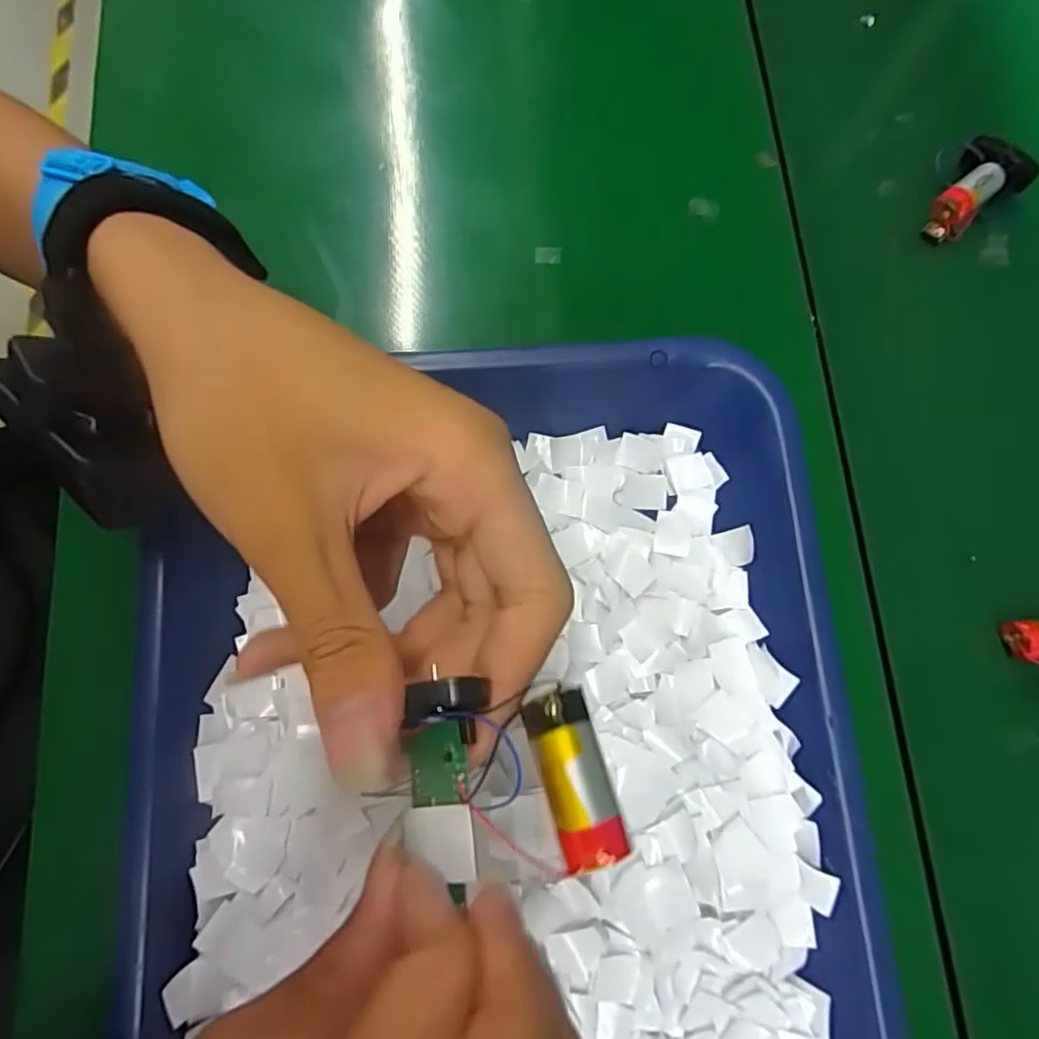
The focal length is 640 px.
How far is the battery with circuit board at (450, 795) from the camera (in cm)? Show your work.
Opposite edges: (463, 677), (463, 906)
True span ≈ 5.1 cm
Span in pixels = 906 − 677 = 229 px
Depth = focal length × true span / span in pixels = 640 × 5.1 / 229 = 14.3 cm
